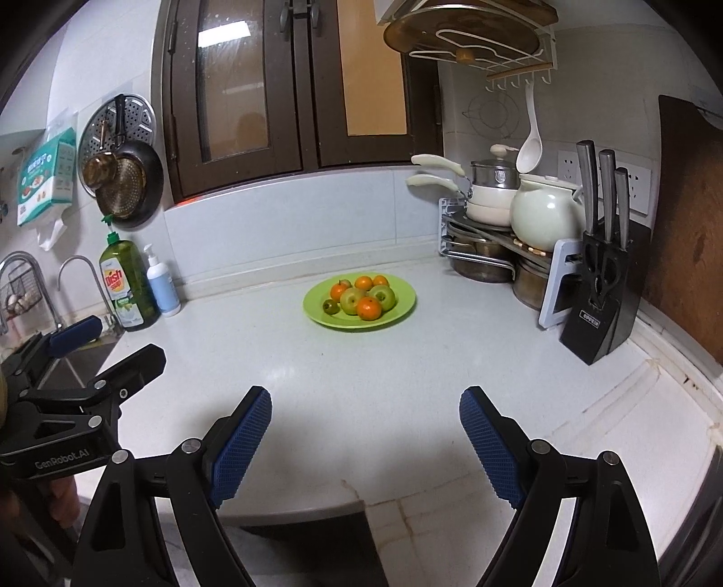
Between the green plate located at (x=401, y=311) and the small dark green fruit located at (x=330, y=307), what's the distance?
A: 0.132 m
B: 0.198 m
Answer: A
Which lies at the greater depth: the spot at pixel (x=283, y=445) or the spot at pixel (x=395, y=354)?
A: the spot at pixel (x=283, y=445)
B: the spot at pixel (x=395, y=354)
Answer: B
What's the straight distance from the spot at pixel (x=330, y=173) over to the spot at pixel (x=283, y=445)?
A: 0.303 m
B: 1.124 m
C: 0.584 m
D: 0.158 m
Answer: C
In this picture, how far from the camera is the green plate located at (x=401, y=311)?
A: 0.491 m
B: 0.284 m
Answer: A
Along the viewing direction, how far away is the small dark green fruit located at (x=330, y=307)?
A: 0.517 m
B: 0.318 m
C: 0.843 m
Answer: A
